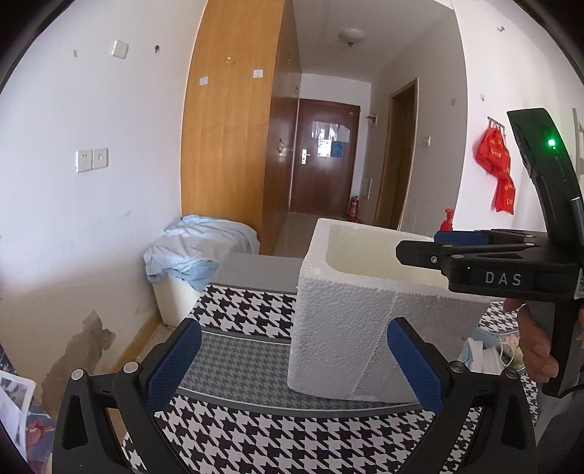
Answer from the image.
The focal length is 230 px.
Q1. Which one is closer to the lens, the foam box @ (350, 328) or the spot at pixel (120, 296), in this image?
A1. The foam box @ (350, 328).

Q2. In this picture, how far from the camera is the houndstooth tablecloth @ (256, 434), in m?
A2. About 0.174 m.

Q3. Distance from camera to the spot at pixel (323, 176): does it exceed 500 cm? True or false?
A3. False.

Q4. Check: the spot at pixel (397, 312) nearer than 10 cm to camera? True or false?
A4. False.

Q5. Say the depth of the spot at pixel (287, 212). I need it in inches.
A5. About 139.6 in.

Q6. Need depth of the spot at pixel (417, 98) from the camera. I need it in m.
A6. About 1.529 m.

